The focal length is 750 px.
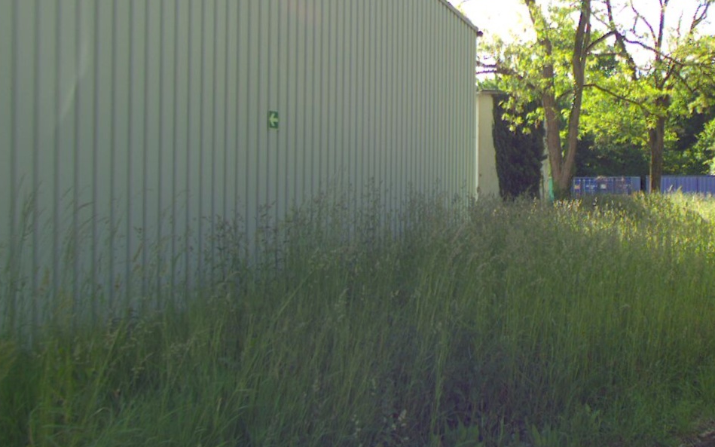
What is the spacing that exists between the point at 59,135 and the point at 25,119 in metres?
0.34

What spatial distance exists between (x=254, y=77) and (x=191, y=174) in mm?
1396

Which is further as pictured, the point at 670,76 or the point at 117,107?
the point at 670,76

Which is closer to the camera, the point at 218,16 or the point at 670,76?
the point at 218,16

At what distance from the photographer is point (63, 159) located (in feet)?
19.2

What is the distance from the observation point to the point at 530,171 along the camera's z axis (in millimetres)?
28499

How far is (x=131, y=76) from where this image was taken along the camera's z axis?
6.40 meters

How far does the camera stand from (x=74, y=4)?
588cm

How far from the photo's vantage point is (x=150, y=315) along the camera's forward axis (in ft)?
21.2

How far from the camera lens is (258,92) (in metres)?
7.98

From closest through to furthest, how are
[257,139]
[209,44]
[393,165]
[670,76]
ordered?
[209,44]
[257,139]
[393,165]
[670,76]

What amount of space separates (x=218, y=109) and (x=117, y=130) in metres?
1.29

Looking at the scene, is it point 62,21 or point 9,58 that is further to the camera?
point 62,21

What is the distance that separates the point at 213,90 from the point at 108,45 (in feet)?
4.41

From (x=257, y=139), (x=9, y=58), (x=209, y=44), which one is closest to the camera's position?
(x=9, y=58)

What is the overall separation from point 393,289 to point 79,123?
9.05 ft

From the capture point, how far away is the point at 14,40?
5.41m

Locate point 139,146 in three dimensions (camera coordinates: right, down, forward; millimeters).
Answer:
(-1863, -637, 6517)

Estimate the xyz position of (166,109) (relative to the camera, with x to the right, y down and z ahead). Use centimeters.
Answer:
(-170, -99, 677)

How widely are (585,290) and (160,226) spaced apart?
3.81 m

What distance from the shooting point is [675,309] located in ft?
18.7

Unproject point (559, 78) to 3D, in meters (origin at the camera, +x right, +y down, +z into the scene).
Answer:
(6.57, -4.56, 23.87)

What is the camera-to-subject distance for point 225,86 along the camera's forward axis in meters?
7.51
